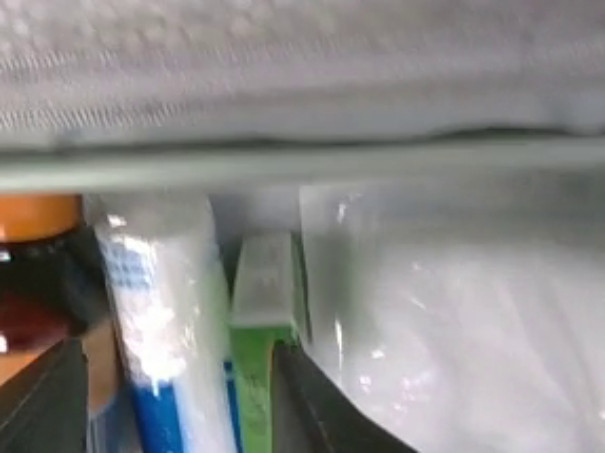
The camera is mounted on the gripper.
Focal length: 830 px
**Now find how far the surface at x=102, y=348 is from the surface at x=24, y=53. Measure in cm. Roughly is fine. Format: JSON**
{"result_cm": 9}

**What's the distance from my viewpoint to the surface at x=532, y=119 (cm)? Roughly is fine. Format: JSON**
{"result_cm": 14}

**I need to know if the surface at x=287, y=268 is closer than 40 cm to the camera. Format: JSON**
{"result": true}

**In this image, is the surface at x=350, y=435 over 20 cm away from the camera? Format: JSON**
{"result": false}

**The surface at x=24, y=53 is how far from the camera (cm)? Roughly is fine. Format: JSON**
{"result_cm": 12}

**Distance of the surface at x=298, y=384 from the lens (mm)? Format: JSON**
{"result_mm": 118}

